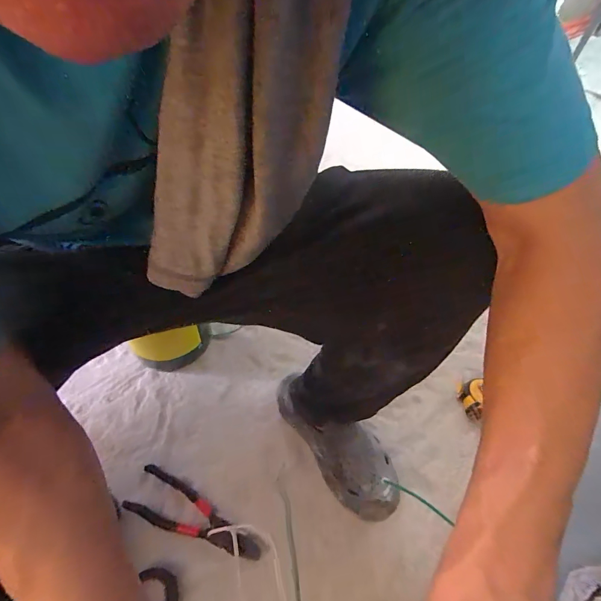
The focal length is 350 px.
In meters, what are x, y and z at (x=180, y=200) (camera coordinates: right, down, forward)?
(-0.080, -0.067, 0.235)

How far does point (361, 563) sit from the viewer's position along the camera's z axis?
564mm

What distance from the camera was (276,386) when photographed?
0.708 m

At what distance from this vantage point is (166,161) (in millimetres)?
222

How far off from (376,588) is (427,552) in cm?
10.3

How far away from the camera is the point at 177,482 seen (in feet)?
1.908

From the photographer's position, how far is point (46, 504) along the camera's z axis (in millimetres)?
239

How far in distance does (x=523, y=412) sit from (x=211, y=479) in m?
0.530

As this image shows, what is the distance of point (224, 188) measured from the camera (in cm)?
22.0

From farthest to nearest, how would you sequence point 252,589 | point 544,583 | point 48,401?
point 252,589 > point 48,401 > point 544,583

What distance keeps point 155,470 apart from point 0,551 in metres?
0.384

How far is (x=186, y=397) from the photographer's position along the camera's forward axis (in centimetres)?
68.8

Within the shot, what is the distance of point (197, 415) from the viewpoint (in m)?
0.666

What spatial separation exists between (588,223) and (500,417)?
0.137 meters

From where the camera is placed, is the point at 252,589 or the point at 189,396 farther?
the point at 189,396

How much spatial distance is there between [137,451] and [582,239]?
0.670m

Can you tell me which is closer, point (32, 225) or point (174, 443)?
point (32, 225)

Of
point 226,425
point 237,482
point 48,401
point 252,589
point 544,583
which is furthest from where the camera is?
point 226,425

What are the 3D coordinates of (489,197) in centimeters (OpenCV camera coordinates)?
(12.2, -6.7, 22.6)

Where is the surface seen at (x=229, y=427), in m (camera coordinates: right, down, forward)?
(-0.133, 0.237, 0.654)

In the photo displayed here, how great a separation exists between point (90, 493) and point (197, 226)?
21.9 centimetres

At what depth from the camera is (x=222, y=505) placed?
56.2cm

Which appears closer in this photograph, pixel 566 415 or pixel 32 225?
pixel 566 415
